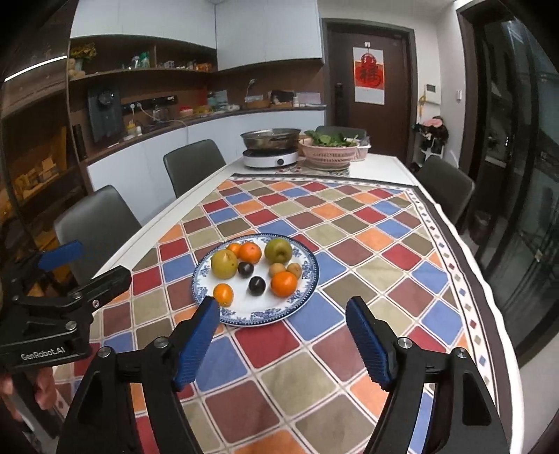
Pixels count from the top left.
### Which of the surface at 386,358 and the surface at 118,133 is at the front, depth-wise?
the surface at 386,358

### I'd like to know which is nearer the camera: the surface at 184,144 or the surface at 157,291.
the surface at 157,291

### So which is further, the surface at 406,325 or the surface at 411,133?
the surface at 411,133

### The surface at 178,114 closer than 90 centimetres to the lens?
no

